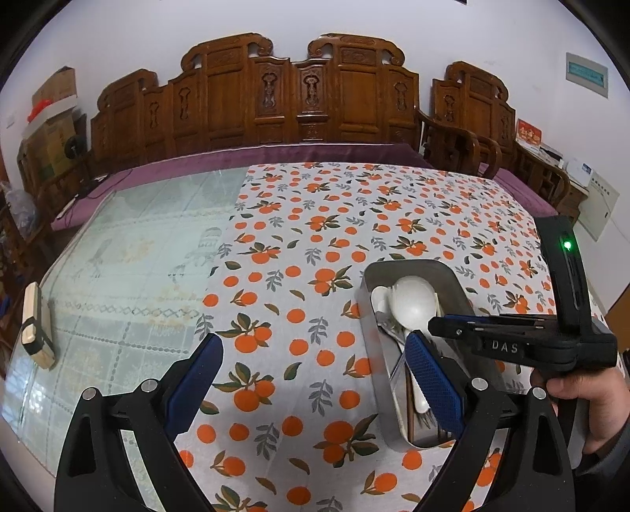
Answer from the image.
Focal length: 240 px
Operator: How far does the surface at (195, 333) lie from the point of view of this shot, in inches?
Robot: 10.4 in.
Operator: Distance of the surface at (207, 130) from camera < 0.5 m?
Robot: No.
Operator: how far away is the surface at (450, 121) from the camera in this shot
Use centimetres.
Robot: 108.5 cm.
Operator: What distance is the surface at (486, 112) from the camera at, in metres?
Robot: 1.012 m.
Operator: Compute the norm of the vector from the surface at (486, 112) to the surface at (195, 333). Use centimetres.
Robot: 181.1 cm.
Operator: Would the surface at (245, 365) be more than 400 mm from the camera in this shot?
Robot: No.
